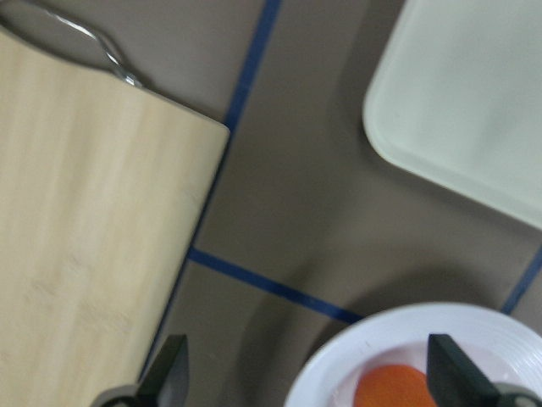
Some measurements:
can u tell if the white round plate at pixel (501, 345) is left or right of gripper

right

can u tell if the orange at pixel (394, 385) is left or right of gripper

right

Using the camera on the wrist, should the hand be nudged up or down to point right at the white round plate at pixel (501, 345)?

down

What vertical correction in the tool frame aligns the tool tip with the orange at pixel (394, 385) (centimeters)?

9.4 down

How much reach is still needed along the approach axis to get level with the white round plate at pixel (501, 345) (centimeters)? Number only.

12.0

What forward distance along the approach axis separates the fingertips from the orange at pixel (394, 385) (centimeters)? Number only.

12.9

